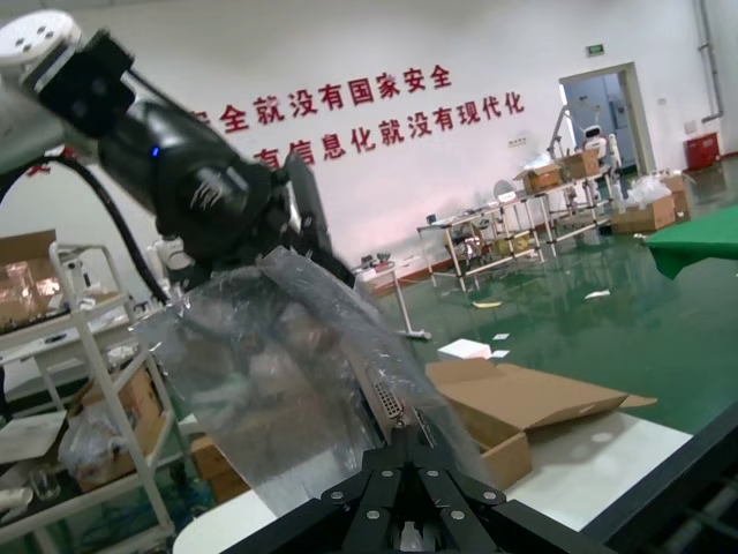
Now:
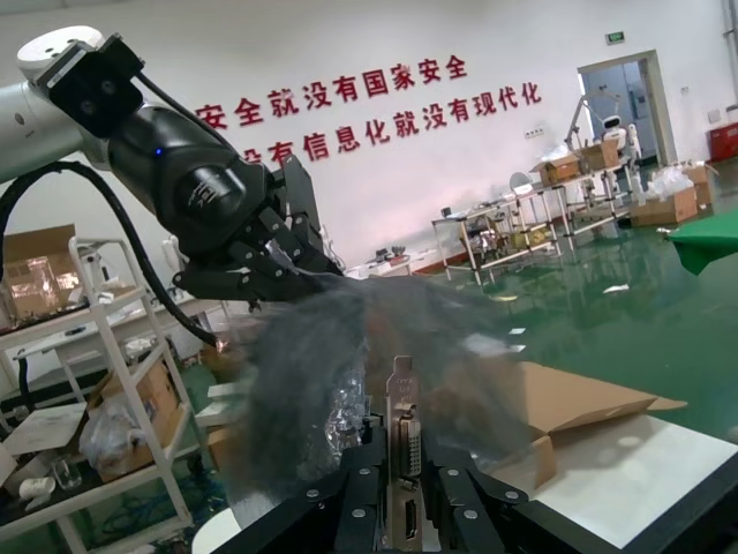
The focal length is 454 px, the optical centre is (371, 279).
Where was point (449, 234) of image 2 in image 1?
[434, 241]
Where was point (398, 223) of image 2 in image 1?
[383, 230]
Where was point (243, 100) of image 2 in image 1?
[229, 107]
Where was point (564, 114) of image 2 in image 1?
[546, 124]
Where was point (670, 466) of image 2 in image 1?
[641, 461]
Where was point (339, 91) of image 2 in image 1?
[325, 99]
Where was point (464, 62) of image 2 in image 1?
[448, 72]
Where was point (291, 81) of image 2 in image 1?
[276, 88]
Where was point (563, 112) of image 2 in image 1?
[545, 122]
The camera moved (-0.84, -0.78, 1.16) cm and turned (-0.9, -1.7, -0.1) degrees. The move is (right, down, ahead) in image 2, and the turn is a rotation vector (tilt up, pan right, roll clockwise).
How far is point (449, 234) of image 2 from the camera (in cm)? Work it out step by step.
Match in image 1: (434, 241)
Lens distortion: small
With the camera's turn undone = (434, 241) rotated by (0.9, 1.7, 0.1) degrees = (448, 234)
Shift in x = 448 - 449 = -1 px, too small to triangulate
Depth ≈ 517.9 cm
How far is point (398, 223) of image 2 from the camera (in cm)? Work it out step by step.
Match in image 1: (383, 230)
Lens distortion: small
With the camera's turn undone = (383, 230) rotated by (0.9, 1.7, 0.1) degrees = (397, 223)
Shift in x = 397 - 398 = -1 px, too small to triangulate
Depth ≈ 501.7 cm
